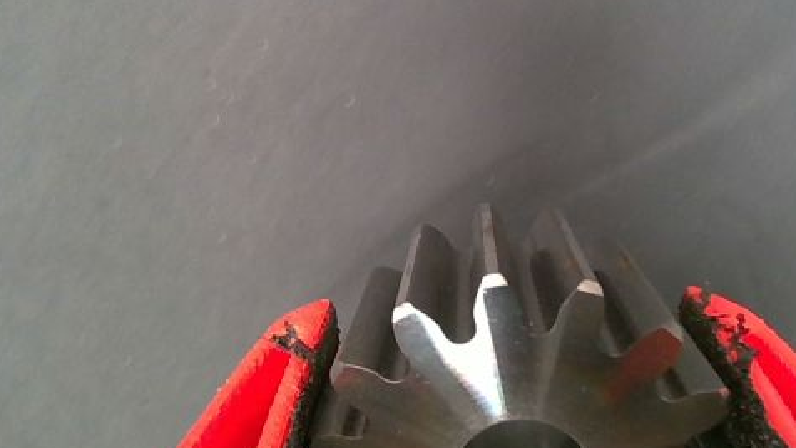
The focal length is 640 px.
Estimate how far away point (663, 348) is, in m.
0.07
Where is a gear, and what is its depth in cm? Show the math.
Location: (519, 402)
Opposite edges: (333, 379), (716, 379)
Apparent span = 716 - 333 = 383 px
Actual span: about 4.4 cm
Distance from the camera = focal length * actual span / apparent span = 640 * 4.4 / 383 = 7.4 cm
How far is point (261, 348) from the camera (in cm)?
7.8
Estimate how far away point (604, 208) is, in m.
0.18
